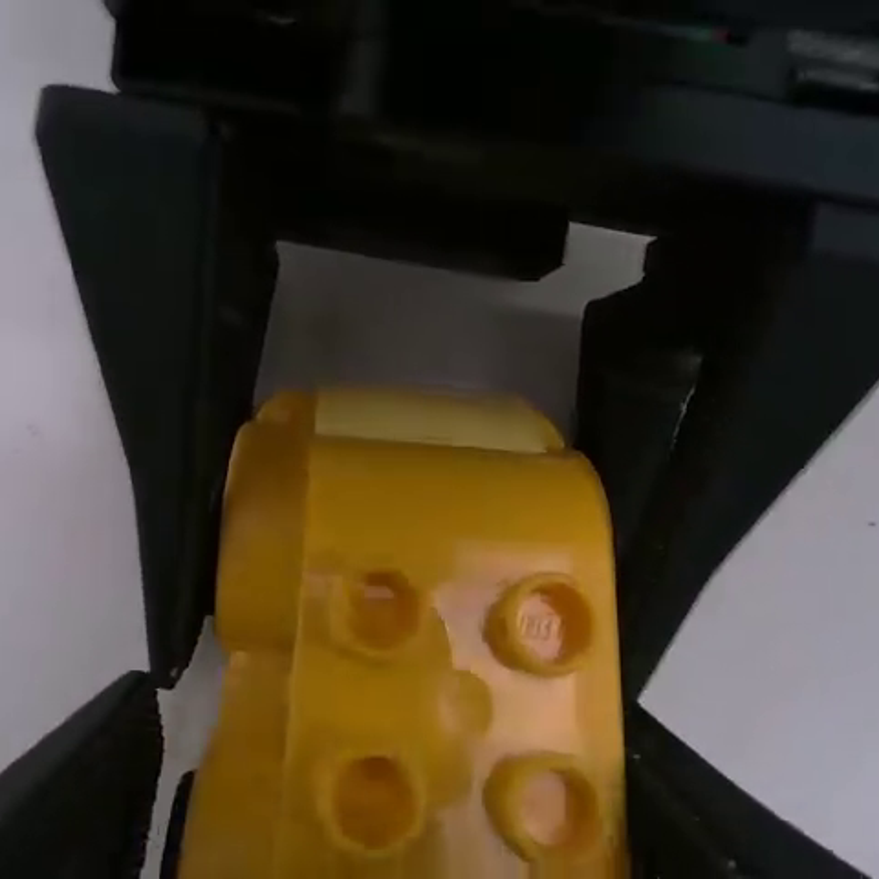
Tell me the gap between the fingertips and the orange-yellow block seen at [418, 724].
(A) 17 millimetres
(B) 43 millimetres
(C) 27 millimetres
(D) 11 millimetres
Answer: (C)
